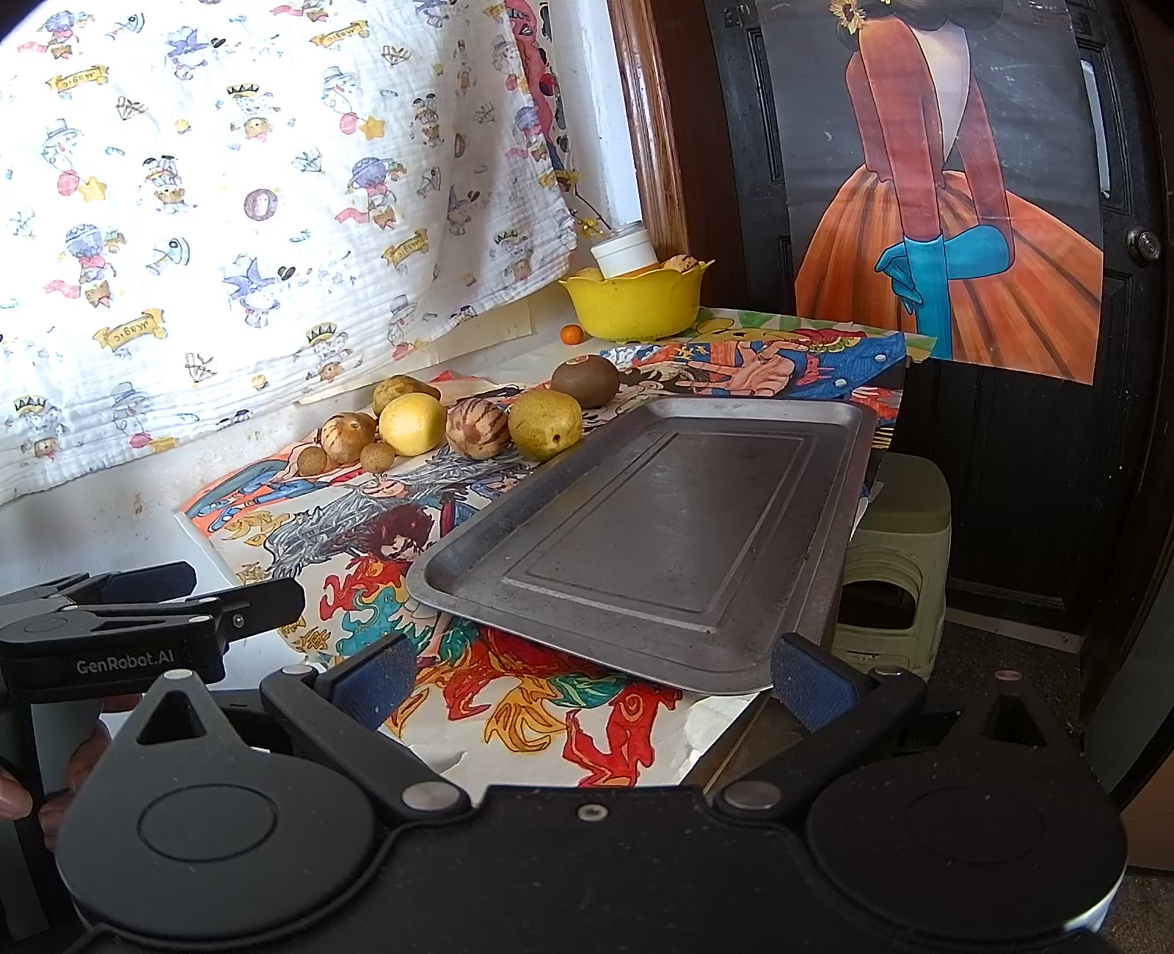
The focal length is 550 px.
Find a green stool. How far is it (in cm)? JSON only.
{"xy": [892, 558], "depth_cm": 77.1}
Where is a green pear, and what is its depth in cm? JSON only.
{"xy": [545, 424], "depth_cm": 38.8}
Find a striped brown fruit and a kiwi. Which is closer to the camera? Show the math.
Striped brown fruit: pixel (478, 428), depth ~ 41.6 cm
Kiwi: pixel (585, 380), depth ~ 49.2 cm
Compare the depths: 41.6 < 49.2
Closer: striped brown fruit
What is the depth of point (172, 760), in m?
0.05
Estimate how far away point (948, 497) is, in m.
0.76
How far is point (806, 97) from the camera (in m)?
0.72
